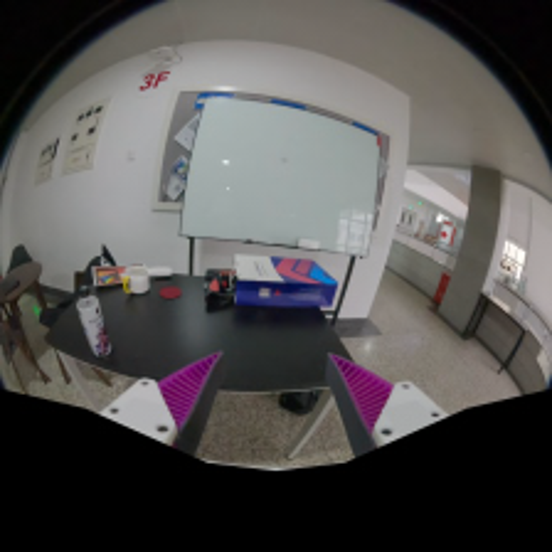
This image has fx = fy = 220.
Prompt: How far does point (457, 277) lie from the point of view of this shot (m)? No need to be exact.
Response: 2.5 m

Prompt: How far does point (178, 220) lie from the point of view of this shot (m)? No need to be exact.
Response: 1.5 m

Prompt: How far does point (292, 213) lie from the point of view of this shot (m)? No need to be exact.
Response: 1.2 m

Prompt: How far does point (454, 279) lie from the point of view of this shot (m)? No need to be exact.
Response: 2.6 m

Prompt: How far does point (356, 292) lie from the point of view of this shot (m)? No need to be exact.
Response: 2.1 m

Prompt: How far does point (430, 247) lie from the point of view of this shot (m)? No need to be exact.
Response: 3.7 m

